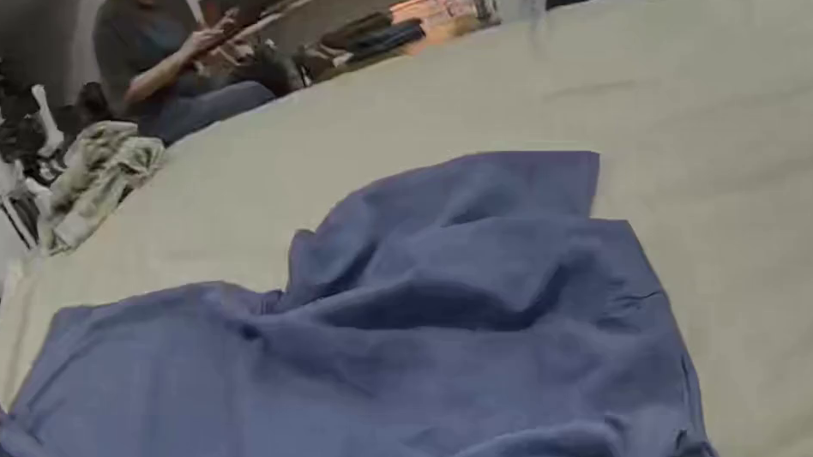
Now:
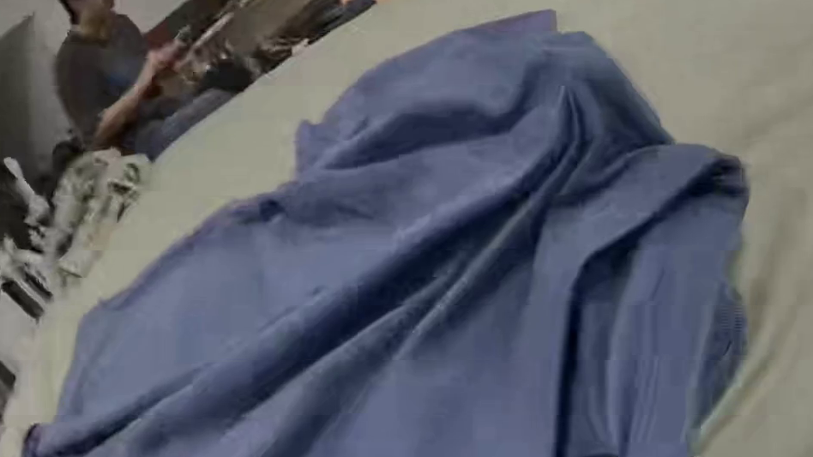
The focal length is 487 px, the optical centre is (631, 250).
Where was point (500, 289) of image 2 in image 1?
out of view
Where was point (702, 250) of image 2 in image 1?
out of view
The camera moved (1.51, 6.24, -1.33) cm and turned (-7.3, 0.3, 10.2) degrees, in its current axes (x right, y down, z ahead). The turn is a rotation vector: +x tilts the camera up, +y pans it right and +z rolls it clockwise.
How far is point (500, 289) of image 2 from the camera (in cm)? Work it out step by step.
Match in image 1: out of view, so can't triangulate
Depth by eye ≈ 14.5 cm
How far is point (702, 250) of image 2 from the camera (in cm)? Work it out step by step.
Match in image 1: out of view, so can't triangulate
Depth by eye ≈ 13.4 cm
